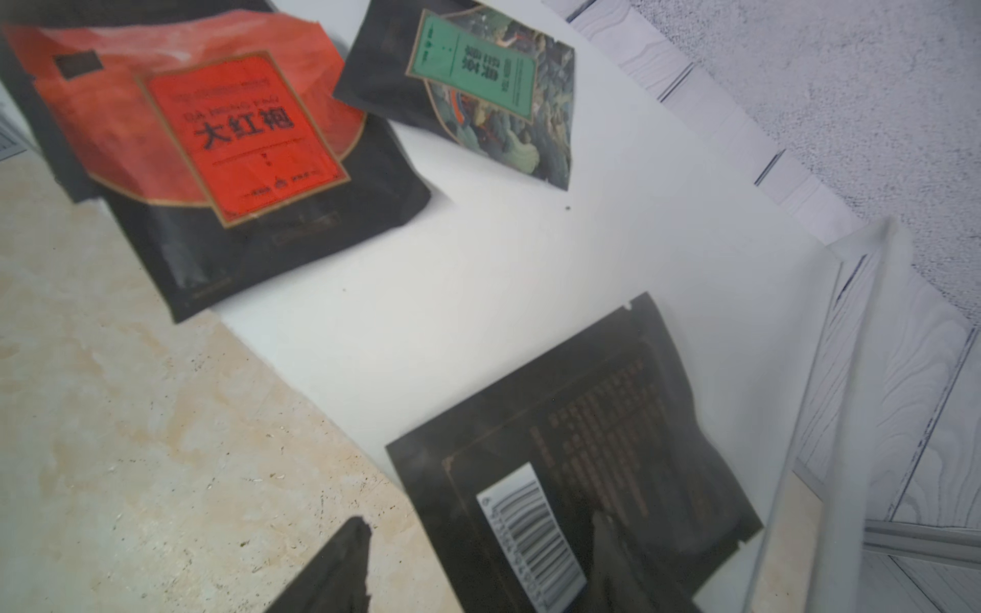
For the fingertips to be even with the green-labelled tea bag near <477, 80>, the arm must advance 0.099 m.
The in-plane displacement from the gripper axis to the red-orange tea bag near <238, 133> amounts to 0.076 m to the left and 0.090 m up.
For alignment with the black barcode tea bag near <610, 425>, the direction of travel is right.
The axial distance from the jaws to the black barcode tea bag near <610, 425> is 0.020 m.
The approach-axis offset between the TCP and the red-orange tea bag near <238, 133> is 0.055 m.
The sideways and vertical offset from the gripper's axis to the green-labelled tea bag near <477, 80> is 0.004 m to the left and 0.108 m up.
